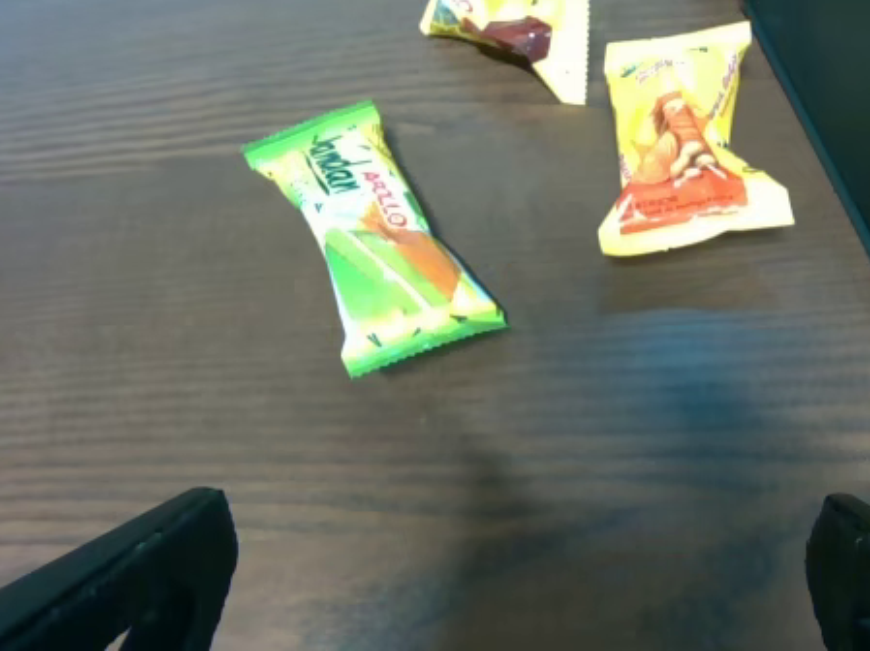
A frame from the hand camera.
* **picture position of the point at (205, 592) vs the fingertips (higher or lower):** lower
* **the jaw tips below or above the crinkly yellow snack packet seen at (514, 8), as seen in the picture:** below
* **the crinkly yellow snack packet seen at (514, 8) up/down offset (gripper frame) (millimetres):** 67 up
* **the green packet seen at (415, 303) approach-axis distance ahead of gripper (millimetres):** 120
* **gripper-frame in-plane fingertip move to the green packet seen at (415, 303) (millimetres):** 33 left, 21 down
